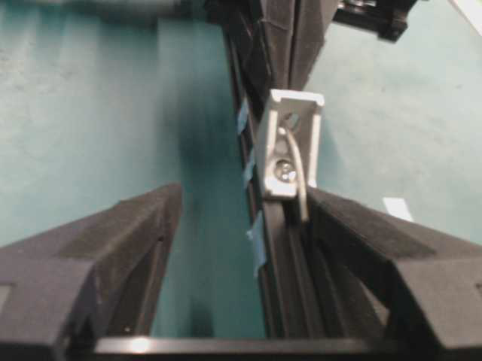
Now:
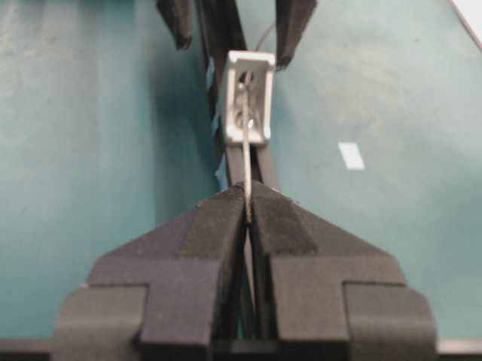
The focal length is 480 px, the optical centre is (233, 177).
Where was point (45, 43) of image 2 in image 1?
[60, 78]
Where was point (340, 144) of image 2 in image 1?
[385, 198]
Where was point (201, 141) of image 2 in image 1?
[229, 191]
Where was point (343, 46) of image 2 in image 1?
[381, 90]
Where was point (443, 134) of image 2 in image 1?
out of view
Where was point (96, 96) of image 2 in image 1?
[113, 137]
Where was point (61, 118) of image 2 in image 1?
[72, 161]
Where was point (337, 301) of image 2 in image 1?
moved
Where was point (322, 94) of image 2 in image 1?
[362, 141]
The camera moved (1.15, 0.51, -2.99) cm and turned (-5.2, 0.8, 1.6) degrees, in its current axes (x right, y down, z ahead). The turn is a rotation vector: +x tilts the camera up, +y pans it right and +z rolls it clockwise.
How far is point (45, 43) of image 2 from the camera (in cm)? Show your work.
Match in image 1: (60, 78)
Lens distortion: small
With the camera's turn undone = (60, 78) rotated by (5.2, -0.8, -1.6) degrees = (45, 36)
Disparity in y = 36 - 43 = -7 px, too small to triangulate
Depth ~ 26.8 cm
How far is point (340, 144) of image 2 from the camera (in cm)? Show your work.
Match in image 1: (385, 198)
Lens distortion: small
With the camera's turn undone = (385, 198) rotated by (5.2, -0.8, -1.6) degrees = (378, 150)
Disparity in x = 378 - 340 = 38 px
Pixels from centre = 378 - 233 = 145 px
Depth = (focal length * move right - pixels from centre * move ahead) / disparity = (480 * 1.15 - 145 * (-2.99)) / 38 = (552 - (-433.55)) / 38 = 985.55 / 38 = 25.9 cm
